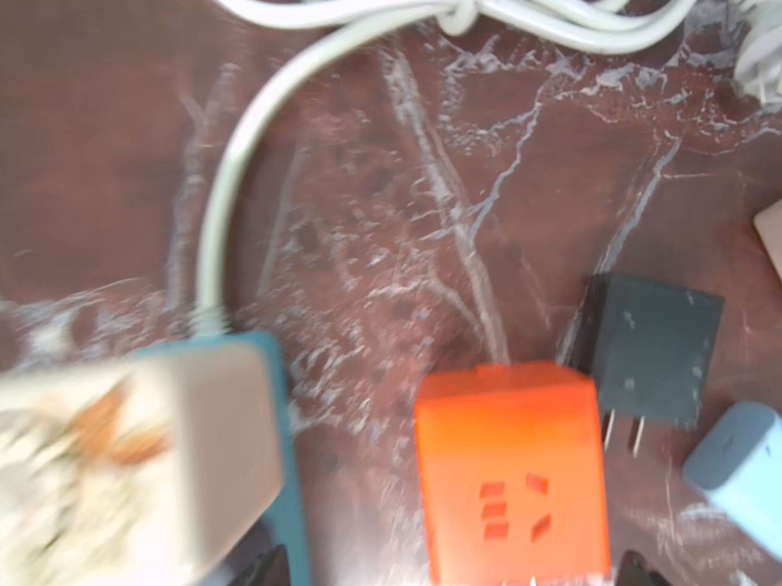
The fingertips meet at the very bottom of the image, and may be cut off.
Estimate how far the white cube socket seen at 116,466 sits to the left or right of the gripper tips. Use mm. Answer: Probably 81 mm to the left.
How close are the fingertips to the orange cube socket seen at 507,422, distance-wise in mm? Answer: Around 48 mm, I'd say.
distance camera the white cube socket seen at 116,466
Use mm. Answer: Its depth is about 101 mm.
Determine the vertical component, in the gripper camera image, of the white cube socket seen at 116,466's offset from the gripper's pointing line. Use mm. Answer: Moving 16 mm up aligns it.
